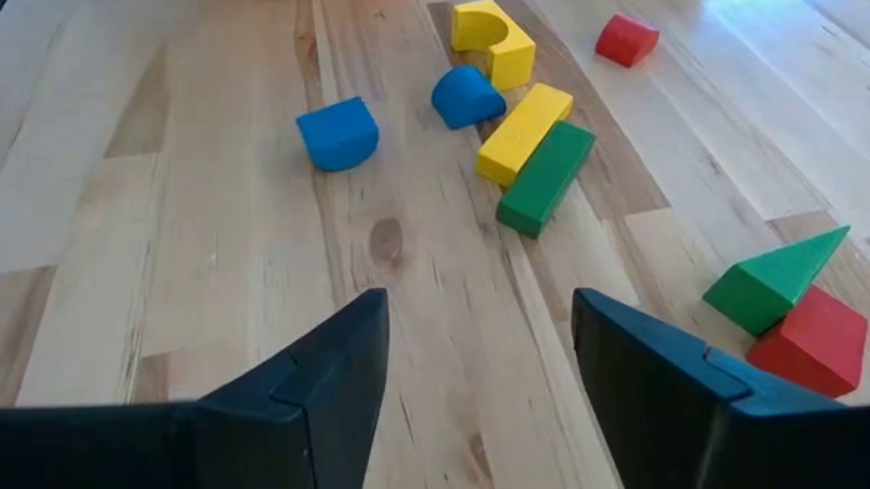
Prompt: How much do I need to move up or down, in my own frame, to center the gripper on the yellow arch near [485, 31]?
[A] up by 2.6 inches [B] down by 2.6 inches
Response: A

Prompt: What is the distance between the camera and the red block near [809, 350]?
[A] 7.1 inches [B] 4.5 inches [C] 2.9 inches
Response: A

Prompt: Work out how much the end effector should move sideways and vertically to point at the red block near [809, 350].
[A] left by 5.1 inches and down by 2.1 inches [B] right by 5.1 inches and down by 2.1 inches [C] right by 5.1 inches and up by 2.1 inches [D] left by 5.1 inches and up by 2.1 inches
Response: B

Prompt: In the wrist image, what vertical offset does the yellow bar near [544, 106] have from the end effector's pointing axis?
[A] up by 0.9 inches [B] down by 0.9 inches
Response: A

Prompt: For this frame, decide whether the end effector is aligned with the green bar near [531, 200] to within 0.7 inches.
[A] No [B] Yes
Response: A

Prompt: How far must I push the gripper forward so the fingertips line up with the green bar near [531, 200]?
[A] 5.2 inches [B] 3.3 inches
Response: A

